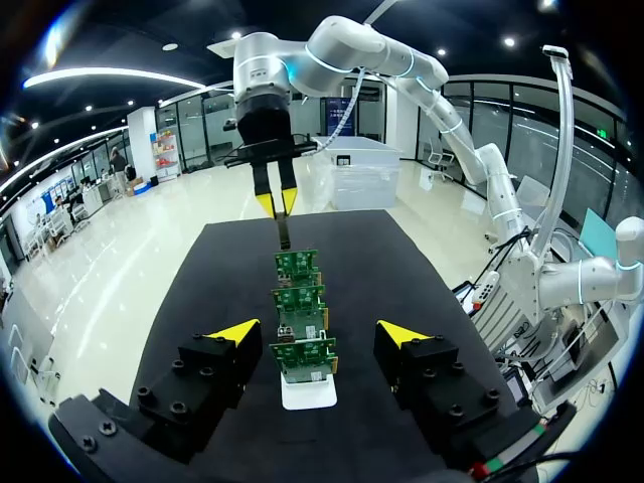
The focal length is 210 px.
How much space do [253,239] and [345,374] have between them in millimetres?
473

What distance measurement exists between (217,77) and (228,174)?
2.638 metres

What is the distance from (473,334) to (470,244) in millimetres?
2172

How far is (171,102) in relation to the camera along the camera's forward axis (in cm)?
368.6

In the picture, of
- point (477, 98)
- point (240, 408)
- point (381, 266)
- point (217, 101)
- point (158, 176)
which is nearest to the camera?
point (240, 408)

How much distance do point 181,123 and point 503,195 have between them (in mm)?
6597

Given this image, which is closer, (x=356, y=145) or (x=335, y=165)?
(x=335, y=165)

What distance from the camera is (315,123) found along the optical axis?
461.1 cm

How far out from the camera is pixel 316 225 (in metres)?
0.699

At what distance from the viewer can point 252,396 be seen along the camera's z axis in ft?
0.824

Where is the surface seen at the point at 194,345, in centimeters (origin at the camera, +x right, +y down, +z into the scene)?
(-4.9, 3.8, 6.3)

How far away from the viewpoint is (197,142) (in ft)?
14.801

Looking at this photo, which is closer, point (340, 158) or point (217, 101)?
point (340, 158)

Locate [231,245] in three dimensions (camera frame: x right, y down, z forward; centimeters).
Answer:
(-28.0, 0.0, 60.1)

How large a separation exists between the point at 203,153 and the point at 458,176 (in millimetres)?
6460

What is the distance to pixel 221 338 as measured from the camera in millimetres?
74

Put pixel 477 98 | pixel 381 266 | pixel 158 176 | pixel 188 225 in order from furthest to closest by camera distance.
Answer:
pixel 158 176 > pixel 477 98 > pixel 188 225 > pixel 381 266

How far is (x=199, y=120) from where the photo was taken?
4243 millimetres

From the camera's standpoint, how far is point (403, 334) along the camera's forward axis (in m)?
0.085

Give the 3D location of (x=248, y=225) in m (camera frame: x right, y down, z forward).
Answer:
(-0.264, -0.066, 0.701)

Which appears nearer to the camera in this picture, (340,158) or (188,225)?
(340,158)

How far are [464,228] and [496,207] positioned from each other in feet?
6.980

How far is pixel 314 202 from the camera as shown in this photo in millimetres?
2765
